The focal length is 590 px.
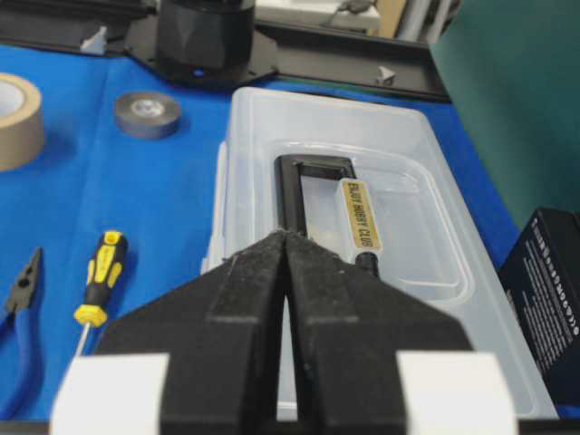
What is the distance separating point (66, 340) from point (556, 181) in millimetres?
483

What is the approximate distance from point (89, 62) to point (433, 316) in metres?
0.717

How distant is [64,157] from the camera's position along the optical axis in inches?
22.97

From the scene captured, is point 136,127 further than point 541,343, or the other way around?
point 136,127

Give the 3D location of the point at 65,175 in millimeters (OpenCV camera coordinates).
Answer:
(-211, -48, 564)

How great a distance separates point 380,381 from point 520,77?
0.680 m

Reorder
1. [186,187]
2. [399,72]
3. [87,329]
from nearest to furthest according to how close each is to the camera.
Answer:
[87,329], [186,187], [399,72]

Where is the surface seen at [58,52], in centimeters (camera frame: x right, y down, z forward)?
(-28.4, -21.7, 73.3)

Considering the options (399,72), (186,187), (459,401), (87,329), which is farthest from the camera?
(399,72)

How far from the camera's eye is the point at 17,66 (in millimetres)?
693

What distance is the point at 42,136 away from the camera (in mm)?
581

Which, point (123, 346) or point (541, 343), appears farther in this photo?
point (541, 343)

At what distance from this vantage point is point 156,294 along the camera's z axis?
1.558 ft

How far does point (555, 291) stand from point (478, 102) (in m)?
0.372

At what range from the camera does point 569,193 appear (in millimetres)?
576

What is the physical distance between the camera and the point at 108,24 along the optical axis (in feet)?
2.670

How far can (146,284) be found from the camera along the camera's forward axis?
48.1 cm

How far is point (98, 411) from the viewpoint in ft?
0.258

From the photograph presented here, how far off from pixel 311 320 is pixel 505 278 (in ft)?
1.609

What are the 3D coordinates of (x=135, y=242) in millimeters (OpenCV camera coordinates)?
(-132, 14, 514)

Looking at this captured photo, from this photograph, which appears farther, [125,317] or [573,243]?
[573,243]

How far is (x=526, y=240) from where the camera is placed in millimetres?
516

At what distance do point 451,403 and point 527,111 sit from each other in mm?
648
